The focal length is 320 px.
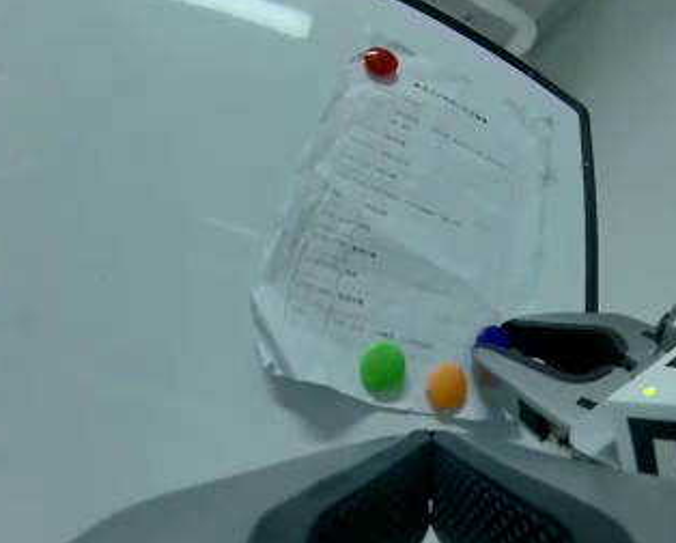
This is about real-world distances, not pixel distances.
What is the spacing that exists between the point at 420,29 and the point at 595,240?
291mm

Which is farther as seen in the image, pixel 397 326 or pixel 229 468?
pixel 397 326

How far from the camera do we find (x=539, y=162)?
0.265m

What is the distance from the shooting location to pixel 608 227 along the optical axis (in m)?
0.907

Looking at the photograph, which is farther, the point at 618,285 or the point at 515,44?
the point at 515,44

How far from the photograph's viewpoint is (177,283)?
18.7 centimetres

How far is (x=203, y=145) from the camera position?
0.207 m

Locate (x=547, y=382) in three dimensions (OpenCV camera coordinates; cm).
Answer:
(10.8, 6.0, 14.2)

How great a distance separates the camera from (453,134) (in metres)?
0.253

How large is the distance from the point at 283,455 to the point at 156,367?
3.37 inches

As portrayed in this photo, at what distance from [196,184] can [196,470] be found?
165 millimetres

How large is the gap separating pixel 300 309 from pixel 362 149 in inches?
4.83

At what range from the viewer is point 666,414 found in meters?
0.060

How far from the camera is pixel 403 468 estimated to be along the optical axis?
0.090 metres

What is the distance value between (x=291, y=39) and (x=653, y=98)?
1382 mm

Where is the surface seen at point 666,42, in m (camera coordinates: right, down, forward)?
(1.223, -0.951, 0.699)

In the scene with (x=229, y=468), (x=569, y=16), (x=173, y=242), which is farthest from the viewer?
(x=569, y=16)

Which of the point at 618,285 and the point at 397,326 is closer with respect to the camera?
the point at 397,326

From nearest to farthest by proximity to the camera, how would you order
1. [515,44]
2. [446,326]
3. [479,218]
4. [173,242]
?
[173,242] → [446,326] → [479,218] → [515,44]

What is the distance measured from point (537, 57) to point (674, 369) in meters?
2.343

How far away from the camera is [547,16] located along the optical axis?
142.2cm

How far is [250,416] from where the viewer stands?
17.9 cm

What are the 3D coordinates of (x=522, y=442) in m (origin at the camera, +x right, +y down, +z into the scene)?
(0.136, 0.136, 0.206)
